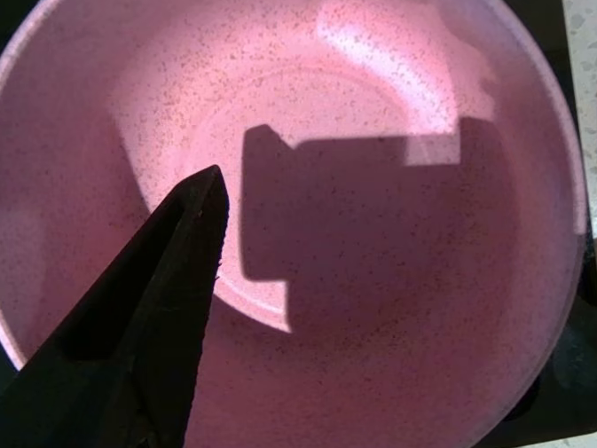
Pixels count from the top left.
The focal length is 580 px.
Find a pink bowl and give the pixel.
(318, 62)
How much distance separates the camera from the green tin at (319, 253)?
Not in the image
